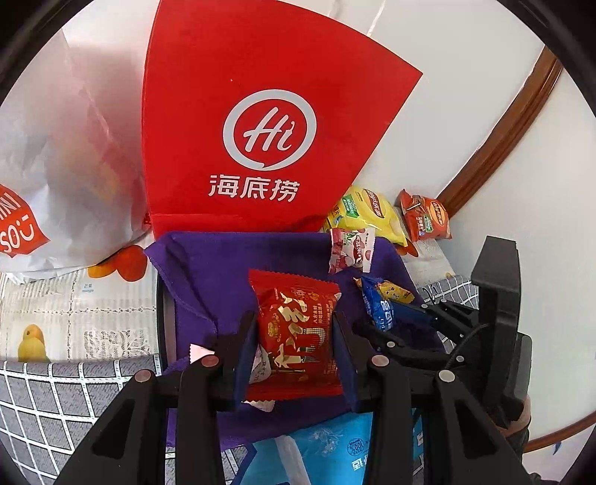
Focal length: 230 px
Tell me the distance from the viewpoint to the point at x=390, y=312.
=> The point at x=390, y=312 sits about 8.3 inches away.
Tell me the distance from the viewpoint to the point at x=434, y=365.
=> The point at x=434, y=365 sits about 5.5 inches away.
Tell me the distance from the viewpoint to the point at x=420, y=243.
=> The point at x=420, y=243 sits about 18.7 inches away.
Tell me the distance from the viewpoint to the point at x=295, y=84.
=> The point at x=295, y=84 sits about 5.6 inches away.
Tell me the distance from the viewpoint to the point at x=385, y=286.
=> The point at x=385, y=286 sits about 10.7 inches away.
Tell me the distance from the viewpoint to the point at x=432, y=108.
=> The point at x=432, y=108 sits about 11.5 inches away.
